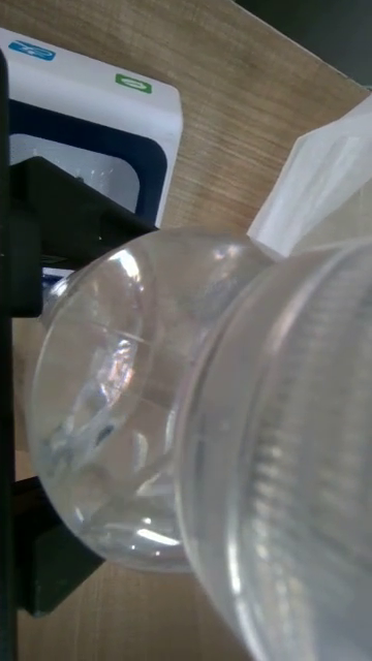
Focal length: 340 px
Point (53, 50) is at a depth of 6.3 inches.
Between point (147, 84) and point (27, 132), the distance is 2.6 inches.
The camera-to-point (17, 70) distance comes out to 5.4 inches.
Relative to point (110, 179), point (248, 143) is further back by 1.6 inches.
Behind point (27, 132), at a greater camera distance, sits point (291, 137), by 2.3 inches.
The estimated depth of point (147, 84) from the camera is 6.6 inches.
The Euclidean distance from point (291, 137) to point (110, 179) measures 4.7 inches.
